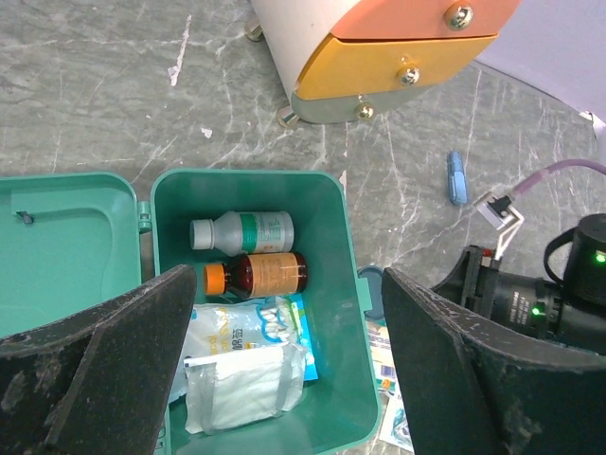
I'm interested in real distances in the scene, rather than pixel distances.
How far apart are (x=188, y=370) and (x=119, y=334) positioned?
0.243 meters

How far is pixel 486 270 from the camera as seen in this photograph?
35.7 cm

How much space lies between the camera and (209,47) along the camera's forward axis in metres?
0.450

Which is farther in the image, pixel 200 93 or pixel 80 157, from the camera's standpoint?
pixel 200 93

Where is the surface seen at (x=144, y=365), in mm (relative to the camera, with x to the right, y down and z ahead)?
(-43, 37, 101)

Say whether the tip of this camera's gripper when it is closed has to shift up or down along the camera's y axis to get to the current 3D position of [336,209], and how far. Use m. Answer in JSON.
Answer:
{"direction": "up", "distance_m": 0.036}

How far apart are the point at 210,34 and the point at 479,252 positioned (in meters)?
0.401

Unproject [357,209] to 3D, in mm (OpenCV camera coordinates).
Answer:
(72, -27, 478)

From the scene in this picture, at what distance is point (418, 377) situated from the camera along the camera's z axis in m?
0.100

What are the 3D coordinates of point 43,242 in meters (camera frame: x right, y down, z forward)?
(-0.187, 0.009, 0.265)

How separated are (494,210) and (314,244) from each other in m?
0.184

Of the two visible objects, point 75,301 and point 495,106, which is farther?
point 495,106

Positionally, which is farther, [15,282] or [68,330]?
[15,282]

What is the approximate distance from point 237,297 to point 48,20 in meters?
0.347

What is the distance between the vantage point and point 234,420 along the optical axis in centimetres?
32.5

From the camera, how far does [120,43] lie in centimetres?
40.6

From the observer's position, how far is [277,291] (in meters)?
0.365

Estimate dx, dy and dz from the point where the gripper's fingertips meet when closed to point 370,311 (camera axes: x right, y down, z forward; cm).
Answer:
(5.8, 5.1, 16.8)

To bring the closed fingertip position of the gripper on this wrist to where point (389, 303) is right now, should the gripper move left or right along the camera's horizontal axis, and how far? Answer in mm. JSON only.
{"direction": "right", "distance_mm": 30}

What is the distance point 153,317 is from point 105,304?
1.3 cm

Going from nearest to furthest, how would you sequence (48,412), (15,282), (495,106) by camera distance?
1. (48,412)
2. (15,282)
3. (495,106)

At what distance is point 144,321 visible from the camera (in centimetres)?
10.0

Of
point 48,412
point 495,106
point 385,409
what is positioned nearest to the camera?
point 48,412

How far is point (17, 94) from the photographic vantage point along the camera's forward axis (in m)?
0.352

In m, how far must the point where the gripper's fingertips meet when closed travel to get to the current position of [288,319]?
0.246

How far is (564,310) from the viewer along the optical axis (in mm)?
332

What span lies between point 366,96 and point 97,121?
28.8cm
